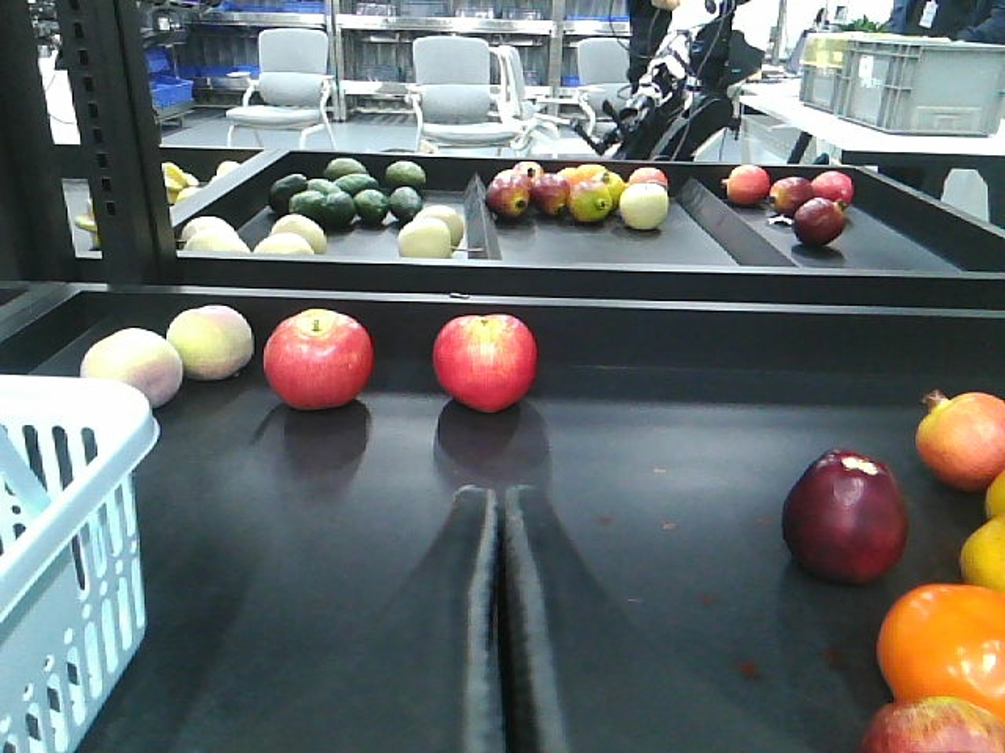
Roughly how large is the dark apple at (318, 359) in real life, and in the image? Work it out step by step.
Physical span ~ 9.8 cm
Edge pixels: (263, 359), (372, 359)
Span in pixels = 372 - 263 = 109 px
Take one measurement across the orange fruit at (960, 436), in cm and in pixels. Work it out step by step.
Physical span ~ 7.3 cm
Edge pixels: (960, 396), (960, 488)
Span in pixels = 488 - 396 = 92 px
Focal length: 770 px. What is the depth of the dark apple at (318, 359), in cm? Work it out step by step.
Distance = focal length * physical span / span in pixels = 770 * 9.8 / 109 = 69.2 cm
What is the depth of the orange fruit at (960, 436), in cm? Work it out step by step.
Distance = focal length * physical span / span in pixels = 770 * 7.3 / 92 = 61.1 cm
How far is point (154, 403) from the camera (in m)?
0.709
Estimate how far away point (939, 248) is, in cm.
124.4
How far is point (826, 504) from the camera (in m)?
0.502
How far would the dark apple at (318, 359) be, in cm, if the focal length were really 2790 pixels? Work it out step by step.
Distance = focal length * physical span / span in pixels = 2790 * 9.8 / 109 = 250.8 cm
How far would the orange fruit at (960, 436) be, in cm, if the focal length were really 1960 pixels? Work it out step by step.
Distance = focal length * physical span / span in pixels = 1960 * 7.3 / 92 = 155.5 cm
